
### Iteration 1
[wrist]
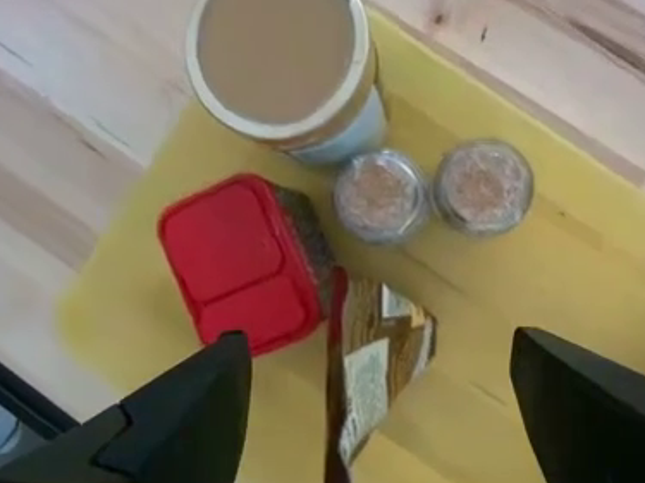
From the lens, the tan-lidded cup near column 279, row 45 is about 18 cm away.

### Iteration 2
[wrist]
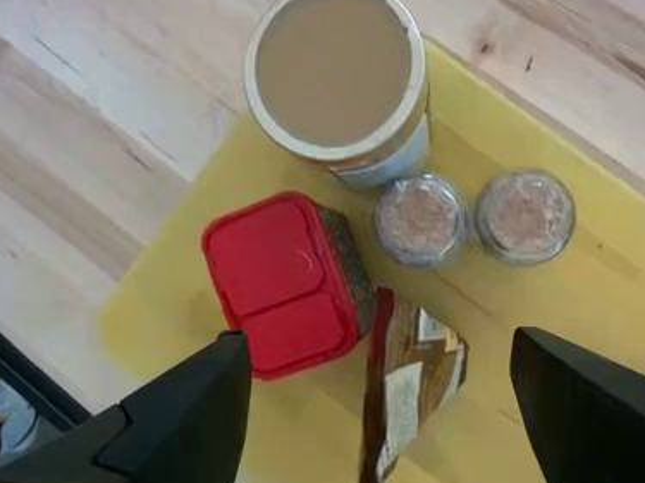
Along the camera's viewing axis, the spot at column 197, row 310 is 28 cm out.
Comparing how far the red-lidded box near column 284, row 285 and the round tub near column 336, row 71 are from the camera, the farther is the red-lidded box.
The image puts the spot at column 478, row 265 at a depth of 27 cm.
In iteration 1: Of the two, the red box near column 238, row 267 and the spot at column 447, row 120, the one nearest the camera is the red box near column 238, row 267.

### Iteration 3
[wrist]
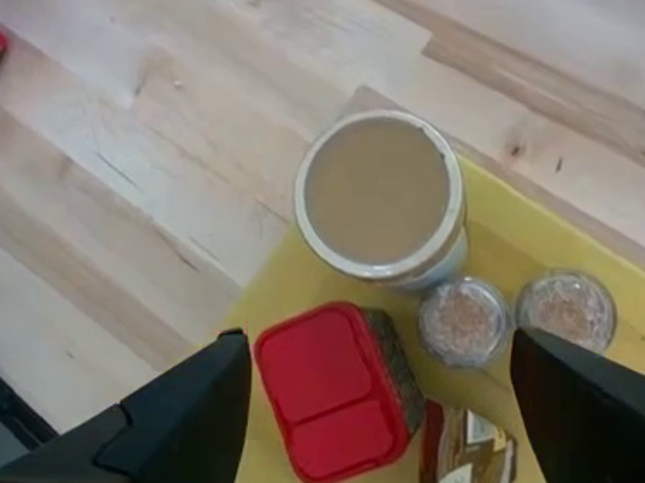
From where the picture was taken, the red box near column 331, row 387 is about 21 cm away.
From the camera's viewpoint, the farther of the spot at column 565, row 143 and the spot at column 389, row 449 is the spot at column 565, row 143.
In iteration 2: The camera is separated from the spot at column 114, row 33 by 32 cm.
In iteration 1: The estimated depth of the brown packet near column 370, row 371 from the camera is 22 cm.

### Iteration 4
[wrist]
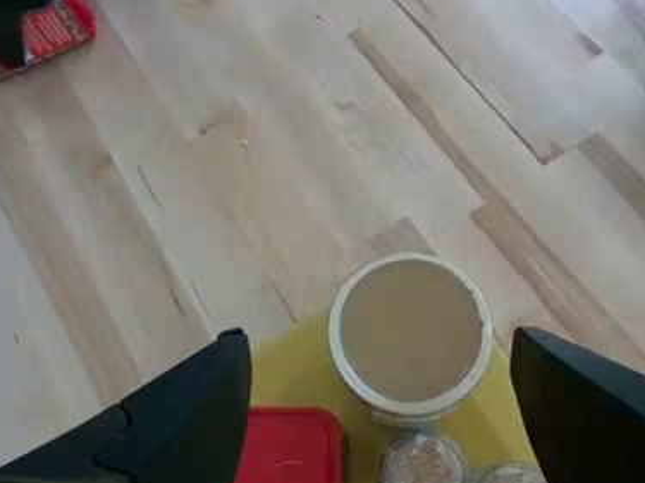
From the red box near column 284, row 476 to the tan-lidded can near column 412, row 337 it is 7 cm.
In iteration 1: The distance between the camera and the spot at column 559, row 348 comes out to 10 cm.
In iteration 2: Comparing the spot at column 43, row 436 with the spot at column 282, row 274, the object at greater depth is the spot at column 43, row 436.

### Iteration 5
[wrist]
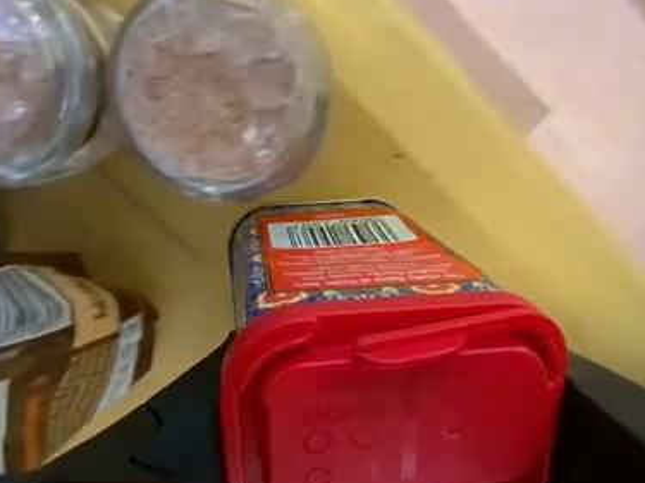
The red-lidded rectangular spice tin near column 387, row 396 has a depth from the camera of 7 cm.
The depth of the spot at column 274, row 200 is 16 cm.
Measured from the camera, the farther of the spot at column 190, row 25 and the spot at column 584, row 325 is the spot at column 584, row 325.
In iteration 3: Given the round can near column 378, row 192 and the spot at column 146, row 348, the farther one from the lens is the spot at column 146, row 348.
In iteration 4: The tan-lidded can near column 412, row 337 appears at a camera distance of 20 cm.
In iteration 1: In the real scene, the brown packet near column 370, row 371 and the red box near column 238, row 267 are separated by 7 cm, point to point.
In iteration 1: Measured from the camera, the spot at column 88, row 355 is 24 cm away.
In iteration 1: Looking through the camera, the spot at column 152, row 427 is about 7 cm away.
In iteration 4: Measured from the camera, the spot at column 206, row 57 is 39 cm away.
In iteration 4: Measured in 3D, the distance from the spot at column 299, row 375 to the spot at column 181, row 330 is 7 cm.
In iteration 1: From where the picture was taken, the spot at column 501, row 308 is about 27 cm away.
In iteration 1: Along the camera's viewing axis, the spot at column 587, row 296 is 26 cm out.
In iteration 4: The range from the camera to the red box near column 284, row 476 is 21 cm.
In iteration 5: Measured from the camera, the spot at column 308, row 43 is 9 cm away.
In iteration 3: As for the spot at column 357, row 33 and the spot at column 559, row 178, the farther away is the spot at column 357, row 33.
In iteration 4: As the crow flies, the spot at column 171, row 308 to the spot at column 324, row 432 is 15 cm.
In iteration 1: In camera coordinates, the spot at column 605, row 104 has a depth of 26 cm.
